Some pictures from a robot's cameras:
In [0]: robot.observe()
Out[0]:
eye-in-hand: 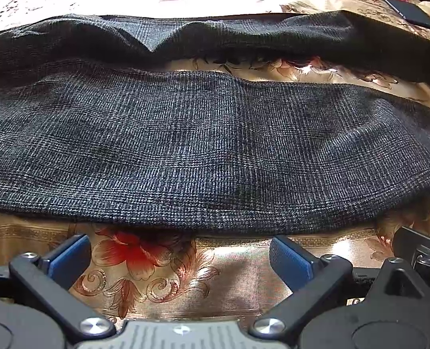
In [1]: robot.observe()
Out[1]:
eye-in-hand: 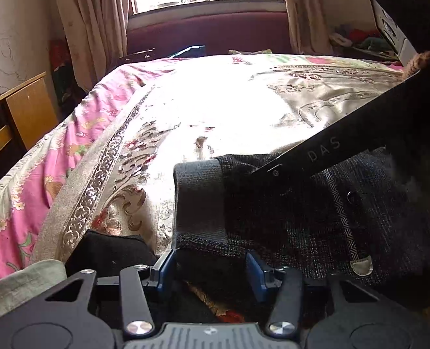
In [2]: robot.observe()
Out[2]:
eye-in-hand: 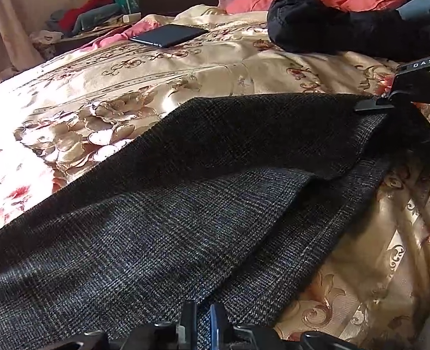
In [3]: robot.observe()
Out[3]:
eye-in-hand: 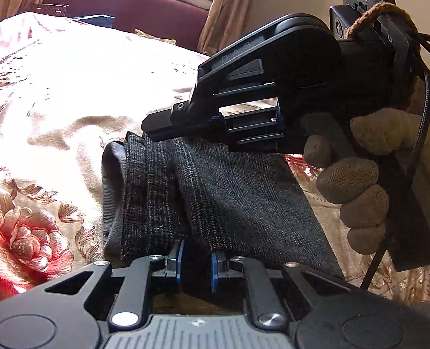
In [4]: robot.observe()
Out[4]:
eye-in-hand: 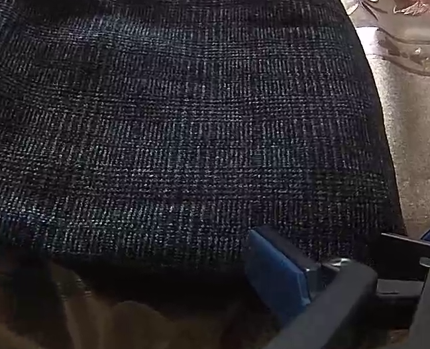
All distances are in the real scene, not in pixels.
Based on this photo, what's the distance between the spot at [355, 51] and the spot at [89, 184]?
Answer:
15.4 centimetres
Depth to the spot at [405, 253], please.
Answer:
16.9 centimetres
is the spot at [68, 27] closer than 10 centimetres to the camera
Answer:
nope
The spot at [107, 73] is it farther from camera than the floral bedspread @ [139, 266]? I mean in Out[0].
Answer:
yep
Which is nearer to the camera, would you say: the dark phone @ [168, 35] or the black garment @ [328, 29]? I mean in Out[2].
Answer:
the black garment
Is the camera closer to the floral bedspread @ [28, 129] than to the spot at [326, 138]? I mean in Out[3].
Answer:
nope
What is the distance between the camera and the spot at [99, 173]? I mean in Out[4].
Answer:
19.7 centimetres
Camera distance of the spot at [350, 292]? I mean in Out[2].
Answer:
17.4 centimetres
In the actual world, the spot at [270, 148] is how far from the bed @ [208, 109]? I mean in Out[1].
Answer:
18.7 centimetres
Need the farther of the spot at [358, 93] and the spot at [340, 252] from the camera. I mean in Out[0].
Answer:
the spot at [358, 93]
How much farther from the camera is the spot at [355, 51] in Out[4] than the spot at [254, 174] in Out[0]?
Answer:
4.2 centimetres
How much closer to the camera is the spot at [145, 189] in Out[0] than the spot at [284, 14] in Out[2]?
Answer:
36.9 centimetres
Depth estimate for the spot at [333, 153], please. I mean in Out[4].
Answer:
20.4 centimetres
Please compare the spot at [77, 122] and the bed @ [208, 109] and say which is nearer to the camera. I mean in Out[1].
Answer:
the bed @ [208, 109]
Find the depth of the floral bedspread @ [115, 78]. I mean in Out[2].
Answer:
59.0 centimetres
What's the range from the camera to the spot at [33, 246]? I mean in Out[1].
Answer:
21.2 centimetres
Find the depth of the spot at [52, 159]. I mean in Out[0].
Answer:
18.7 centimetres
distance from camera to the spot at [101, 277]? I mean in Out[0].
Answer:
15.2 centimetres
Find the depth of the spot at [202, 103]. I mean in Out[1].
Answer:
47.7 centimetres
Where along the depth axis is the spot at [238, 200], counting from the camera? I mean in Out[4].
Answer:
19.1 centimetres
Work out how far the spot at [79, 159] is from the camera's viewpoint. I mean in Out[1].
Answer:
36.6 centimetres
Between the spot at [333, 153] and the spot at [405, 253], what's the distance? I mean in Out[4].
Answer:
5.5 centimetres
